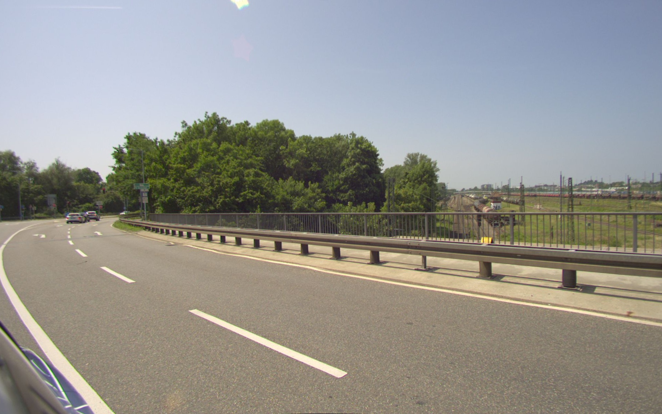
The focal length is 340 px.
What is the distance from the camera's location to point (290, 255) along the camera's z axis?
9.78 m

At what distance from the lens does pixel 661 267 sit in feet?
15.4

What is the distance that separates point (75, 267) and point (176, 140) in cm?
5343

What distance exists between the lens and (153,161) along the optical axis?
129 ft

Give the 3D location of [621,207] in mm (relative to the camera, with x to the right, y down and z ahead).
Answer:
(6174, 38, 7178)

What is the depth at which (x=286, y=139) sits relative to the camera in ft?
210

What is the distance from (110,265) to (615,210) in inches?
465

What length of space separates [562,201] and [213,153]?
46245 millimetres

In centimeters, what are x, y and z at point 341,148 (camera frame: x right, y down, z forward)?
(317, -1133, 7023)

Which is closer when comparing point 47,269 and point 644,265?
point 644,265

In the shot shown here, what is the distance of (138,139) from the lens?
174ft

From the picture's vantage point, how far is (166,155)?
41.1 meters

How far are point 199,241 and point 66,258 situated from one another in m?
5.09

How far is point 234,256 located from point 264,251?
945 millimetres

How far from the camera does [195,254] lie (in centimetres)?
1098

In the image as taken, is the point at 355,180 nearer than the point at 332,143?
Yes

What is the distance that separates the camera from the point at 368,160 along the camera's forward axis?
6514cm

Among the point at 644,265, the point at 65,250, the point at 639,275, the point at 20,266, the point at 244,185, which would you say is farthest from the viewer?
the point at 244,185

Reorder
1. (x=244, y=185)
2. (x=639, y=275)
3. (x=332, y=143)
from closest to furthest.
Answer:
(x=639, y=275), (x=244, y=185), (x=332, y=143)

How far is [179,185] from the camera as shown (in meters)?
36.1

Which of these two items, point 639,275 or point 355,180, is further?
point 355,180

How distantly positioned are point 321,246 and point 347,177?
53.2m

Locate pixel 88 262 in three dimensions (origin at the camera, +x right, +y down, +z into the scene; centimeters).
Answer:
(-638, 148, 925)
